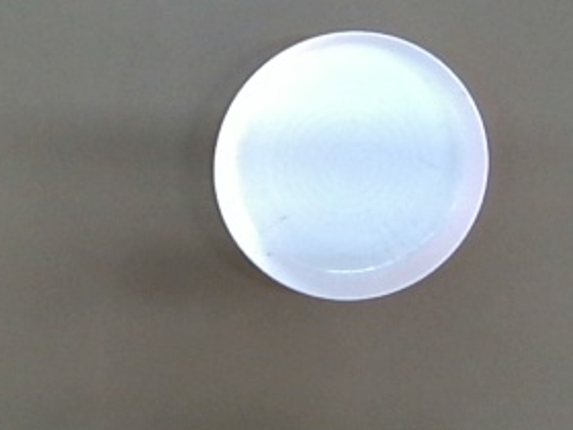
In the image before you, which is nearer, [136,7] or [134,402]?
[136,7]

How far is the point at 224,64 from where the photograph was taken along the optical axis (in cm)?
52.9

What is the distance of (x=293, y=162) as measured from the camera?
1.794 ft

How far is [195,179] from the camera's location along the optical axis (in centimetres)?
54.9

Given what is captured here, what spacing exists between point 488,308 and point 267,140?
204 mm

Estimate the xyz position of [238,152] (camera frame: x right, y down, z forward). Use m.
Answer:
(-0.033, -0.043, 0.538)

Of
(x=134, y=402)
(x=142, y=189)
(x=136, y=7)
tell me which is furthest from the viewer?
(x=134, y=402)

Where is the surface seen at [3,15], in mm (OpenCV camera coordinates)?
(-189, -133, 510)

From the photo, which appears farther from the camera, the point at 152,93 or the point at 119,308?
the point at 119,308

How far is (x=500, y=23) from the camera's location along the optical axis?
1.754 feet

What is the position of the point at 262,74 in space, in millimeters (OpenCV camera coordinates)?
(-16, -93, 518)

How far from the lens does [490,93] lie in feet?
1.79

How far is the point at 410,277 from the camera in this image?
561 millimetres

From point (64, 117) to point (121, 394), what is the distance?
0.21 m

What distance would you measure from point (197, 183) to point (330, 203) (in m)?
0.09

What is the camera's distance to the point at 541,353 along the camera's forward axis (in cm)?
60.1

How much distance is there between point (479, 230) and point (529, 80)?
0.11m

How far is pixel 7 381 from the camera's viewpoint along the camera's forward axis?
1.899 ft

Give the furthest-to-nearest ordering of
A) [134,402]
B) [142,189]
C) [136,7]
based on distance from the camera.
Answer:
[134,402], [142,189], [136,7]

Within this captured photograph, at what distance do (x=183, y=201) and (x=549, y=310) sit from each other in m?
0.28

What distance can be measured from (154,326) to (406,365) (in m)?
0.19

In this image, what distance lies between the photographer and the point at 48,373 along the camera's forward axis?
580 mm

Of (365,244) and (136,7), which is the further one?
(365,244)
